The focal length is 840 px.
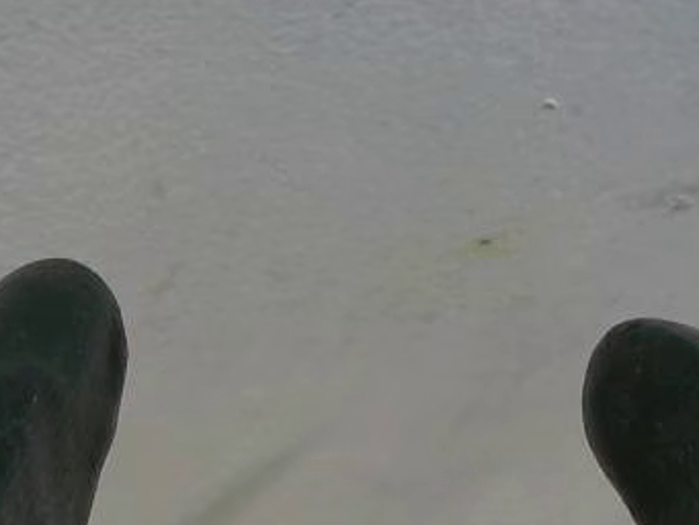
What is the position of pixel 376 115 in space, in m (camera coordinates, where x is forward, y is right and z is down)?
(0.247, 0.008, -0.043)

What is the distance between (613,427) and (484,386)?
0.901 ft

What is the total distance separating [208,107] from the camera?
229 millimetres

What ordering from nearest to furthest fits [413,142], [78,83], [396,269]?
[78,83]
[413,142]
[396,269]

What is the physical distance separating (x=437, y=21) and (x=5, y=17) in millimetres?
112

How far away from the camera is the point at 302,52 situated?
8.85 inches

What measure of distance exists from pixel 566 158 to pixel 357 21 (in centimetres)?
9.7

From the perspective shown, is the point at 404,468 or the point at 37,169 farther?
the point at 404,468

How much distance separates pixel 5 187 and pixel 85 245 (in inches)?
1.24

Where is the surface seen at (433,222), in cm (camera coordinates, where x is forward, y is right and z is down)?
(28.7, 2.8, -1.3)

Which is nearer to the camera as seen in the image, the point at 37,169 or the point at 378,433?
the point at 37,169

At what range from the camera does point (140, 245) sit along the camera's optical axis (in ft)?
0.848

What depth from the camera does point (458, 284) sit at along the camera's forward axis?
31.5cm

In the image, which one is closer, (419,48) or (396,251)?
(419,48)

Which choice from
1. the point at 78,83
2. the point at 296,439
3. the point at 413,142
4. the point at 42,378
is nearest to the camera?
the point at 42,378

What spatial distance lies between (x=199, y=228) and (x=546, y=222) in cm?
12.6

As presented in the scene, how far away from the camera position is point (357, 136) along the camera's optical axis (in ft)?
0.824

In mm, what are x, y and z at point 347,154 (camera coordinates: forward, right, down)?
(255, -1, -33)

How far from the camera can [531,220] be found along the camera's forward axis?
0.986 ft

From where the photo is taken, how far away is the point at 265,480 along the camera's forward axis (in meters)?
0.382

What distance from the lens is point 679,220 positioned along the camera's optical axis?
1.060 ft

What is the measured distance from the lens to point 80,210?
0.795 feet

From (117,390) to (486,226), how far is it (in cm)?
21.3
